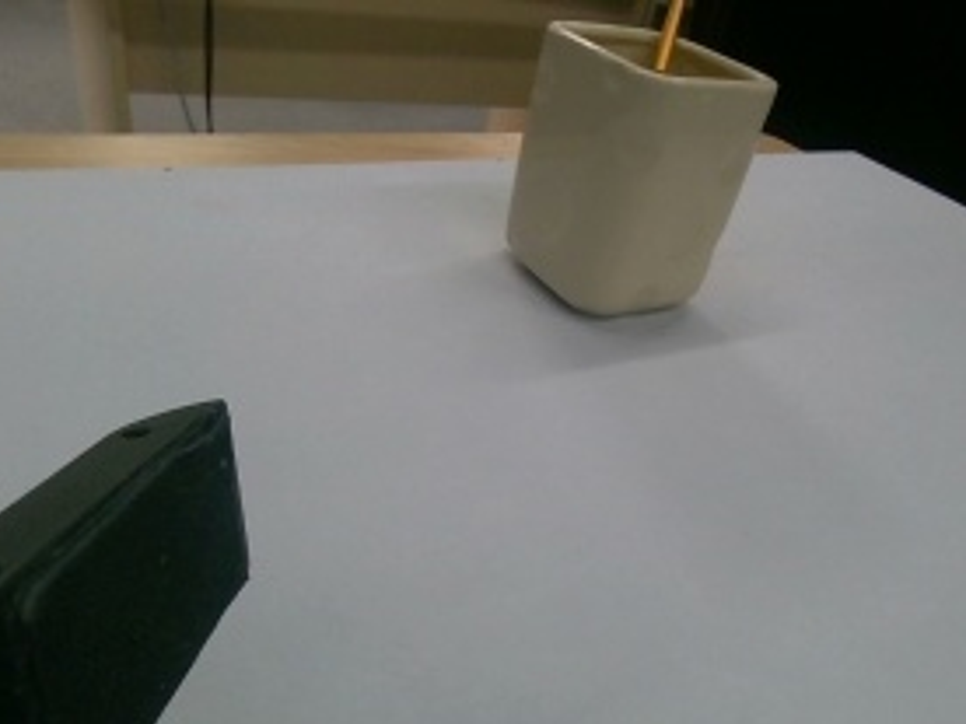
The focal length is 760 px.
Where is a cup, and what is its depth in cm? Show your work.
Pixel: (638, 166)
Edge pixels: (604, 308), (657, 72)
Size in pixels = sqrt((657 - 604)**2 + (308 - 72)**2) = 242 px
Actual size ~ 9.8 cm
Depth = focal length * actual size / size in pixels = 760 * 9.8 / 242 = 30.8 cm
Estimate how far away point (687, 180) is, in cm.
31.2
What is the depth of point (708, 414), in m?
0.310
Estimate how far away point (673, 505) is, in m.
0.260
